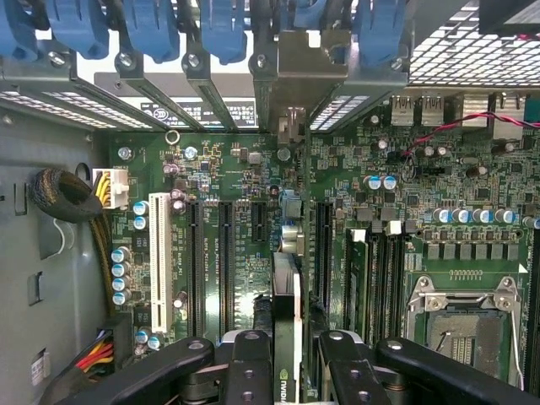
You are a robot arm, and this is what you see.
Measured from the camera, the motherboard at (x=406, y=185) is 21 cm away.
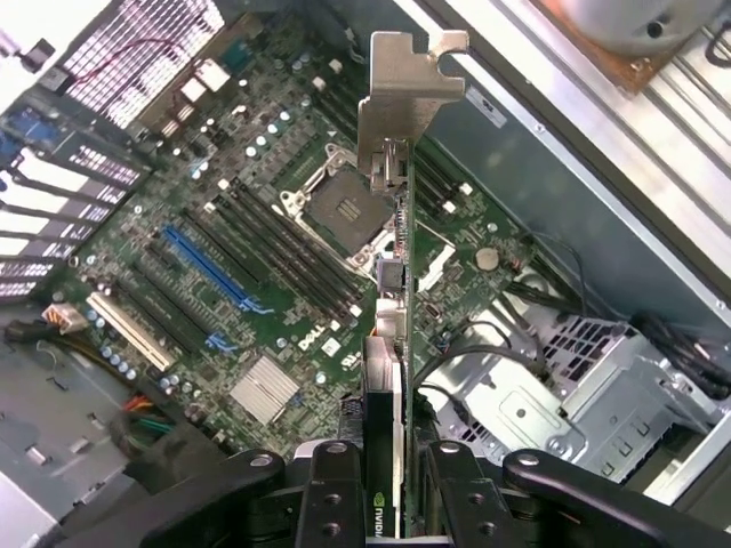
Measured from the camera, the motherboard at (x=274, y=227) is 38 cm away.
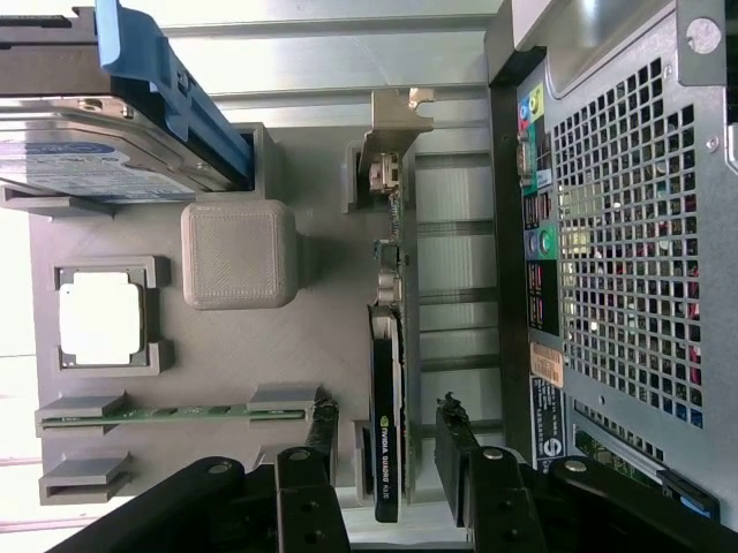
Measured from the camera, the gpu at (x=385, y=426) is 19 cm away.
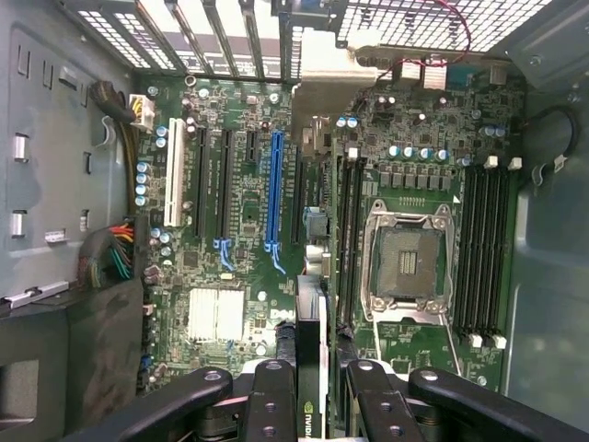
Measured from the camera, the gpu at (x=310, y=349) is 13 cm away.
